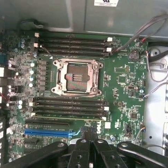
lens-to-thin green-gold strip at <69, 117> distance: 28.2 cm.
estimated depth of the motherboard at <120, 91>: 28.6 cm.
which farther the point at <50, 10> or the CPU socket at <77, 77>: The CPU socket at <77, 77>.
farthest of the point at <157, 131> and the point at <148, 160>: The point at <157, 131>.
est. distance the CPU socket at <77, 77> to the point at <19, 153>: 19.9 cm.
